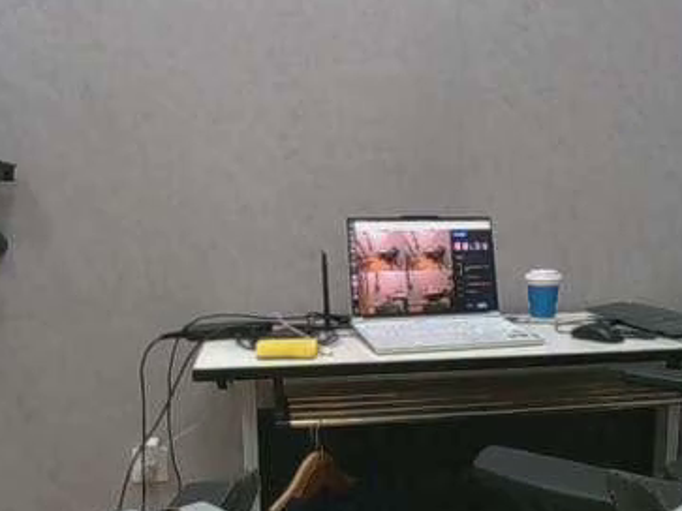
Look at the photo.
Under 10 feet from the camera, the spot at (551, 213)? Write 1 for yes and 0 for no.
1
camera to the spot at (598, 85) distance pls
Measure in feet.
6.2
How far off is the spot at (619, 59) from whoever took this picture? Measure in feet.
6.2
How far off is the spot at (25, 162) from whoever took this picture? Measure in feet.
5.8
